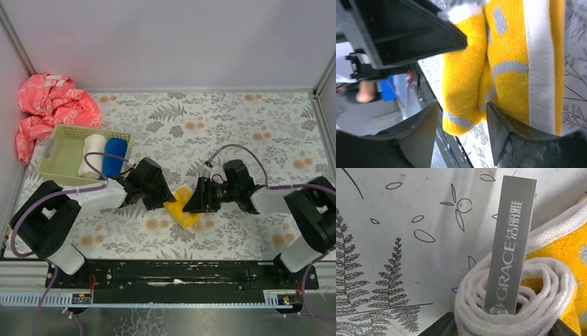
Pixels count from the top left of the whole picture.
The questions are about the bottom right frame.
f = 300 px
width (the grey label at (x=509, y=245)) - 13 millimeters
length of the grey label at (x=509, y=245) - 55 millimeters
